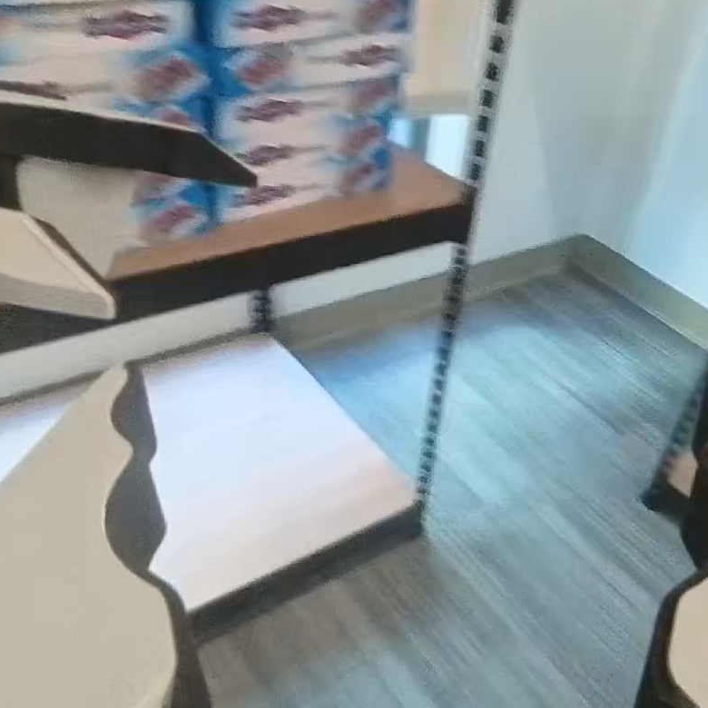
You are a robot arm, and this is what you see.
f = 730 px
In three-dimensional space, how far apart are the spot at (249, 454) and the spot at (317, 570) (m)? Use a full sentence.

The estimated distance from the spot at (317, 570) to the spot at (249, 454) is 0.25 meters.

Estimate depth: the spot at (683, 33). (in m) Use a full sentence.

The distance between the lens and the spot at (683, 33) is 1.77 meters.

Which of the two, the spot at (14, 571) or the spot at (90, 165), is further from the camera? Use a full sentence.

Depth comparison of the spot at (14, 571) and the spot at (90, 165): the farther is the spot at (90, 165).

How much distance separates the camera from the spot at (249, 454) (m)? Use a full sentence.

The depth of the spot at (249, 454) is 1.36 meters.

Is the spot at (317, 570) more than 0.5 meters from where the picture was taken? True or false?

true

